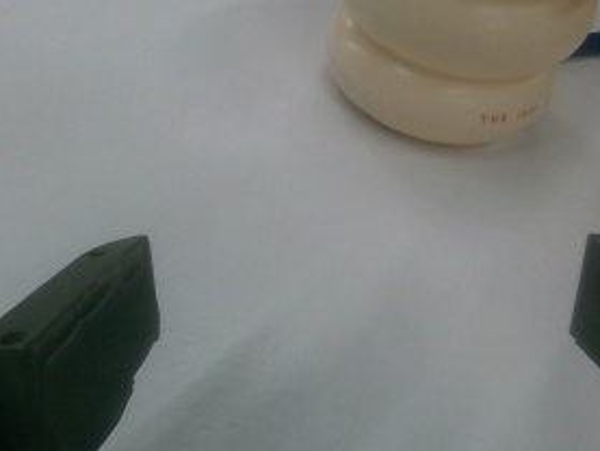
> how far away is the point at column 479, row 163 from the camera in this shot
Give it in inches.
approximately 7.7 in
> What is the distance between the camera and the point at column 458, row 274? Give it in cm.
approximately 16.0 cm
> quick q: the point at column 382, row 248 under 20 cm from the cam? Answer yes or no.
yes
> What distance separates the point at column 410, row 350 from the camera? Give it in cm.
approximately 14.0 cm
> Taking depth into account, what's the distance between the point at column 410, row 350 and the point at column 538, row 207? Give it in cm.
approximately 8.8 cm
